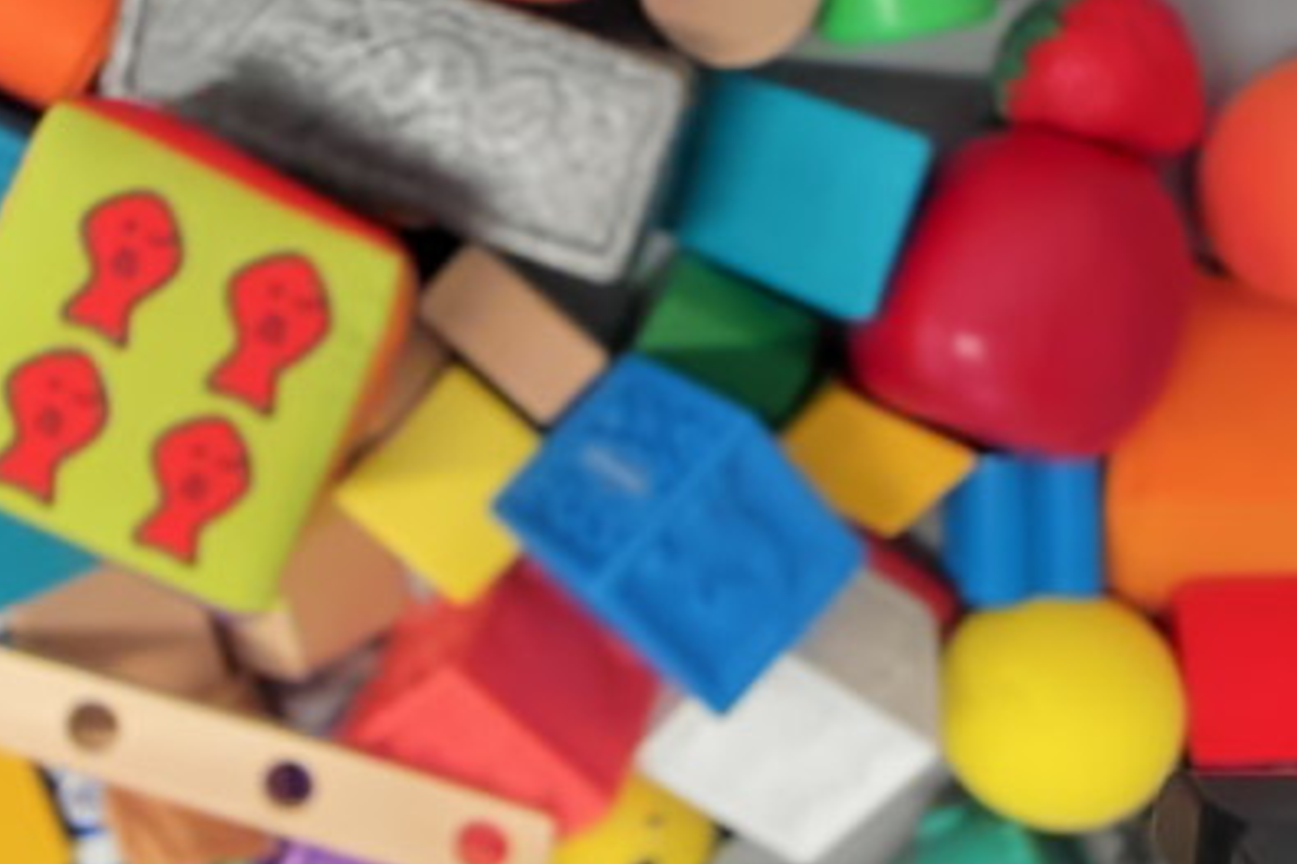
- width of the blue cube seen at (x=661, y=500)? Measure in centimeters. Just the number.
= 7.5
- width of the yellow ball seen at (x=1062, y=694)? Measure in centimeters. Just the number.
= 6.1
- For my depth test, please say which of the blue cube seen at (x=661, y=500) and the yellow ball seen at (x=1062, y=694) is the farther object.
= yellow ball
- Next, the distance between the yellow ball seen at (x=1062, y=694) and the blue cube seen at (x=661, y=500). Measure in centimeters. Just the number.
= 12.8
